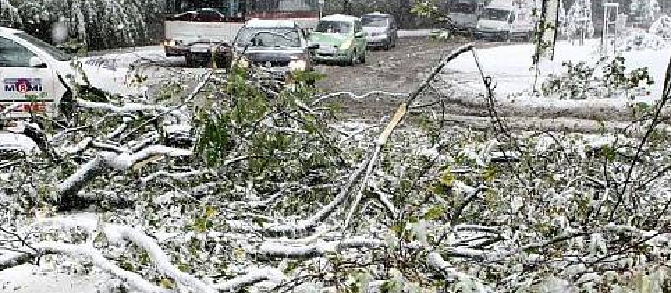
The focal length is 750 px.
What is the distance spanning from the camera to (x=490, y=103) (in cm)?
513

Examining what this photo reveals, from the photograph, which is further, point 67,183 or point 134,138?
point 134,138

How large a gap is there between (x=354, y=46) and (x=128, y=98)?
17.3 m

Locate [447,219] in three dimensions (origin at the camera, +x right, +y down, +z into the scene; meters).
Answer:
(0.65, 0.43, 4.55)

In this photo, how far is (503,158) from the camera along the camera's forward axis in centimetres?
542

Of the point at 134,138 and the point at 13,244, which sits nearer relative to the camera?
the point at 13,244

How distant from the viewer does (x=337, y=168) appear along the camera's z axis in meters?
6.24

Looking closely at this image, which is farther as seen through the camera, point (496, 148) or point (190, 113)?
point (190, 113)

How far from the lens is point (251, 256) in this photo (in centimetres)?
449

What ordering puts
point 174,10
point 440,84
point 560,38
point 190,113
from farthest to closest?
1. point 560,38
2. point 174,10
3. point 440,84
4. point 190,113

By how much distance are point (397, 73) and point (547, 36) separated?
4.91m

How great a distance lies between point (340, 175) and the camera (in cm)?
604

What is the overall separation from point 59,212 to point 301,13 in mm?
24052

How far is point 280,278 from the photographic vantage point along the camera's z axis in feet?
10.8

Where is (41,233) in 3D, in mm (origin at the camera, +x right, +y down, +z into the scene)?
(-1927, 571, 4759)

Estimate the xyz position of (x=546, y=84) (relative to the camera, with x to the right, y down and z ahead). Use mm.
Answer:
(4528, -1339, 16982)

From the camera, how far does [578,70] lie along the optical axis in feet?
55.1

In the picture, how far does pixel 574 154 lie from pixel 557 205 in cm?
118

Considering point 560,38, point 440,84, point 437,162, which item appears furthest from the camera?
point 560,38

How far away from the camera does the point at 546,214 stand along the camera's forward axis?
4540mm

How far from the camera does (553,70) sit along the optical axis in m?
20.5

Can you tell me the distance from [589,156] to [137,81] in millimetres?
4423

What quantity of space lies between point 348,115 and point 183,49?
33.3 feet
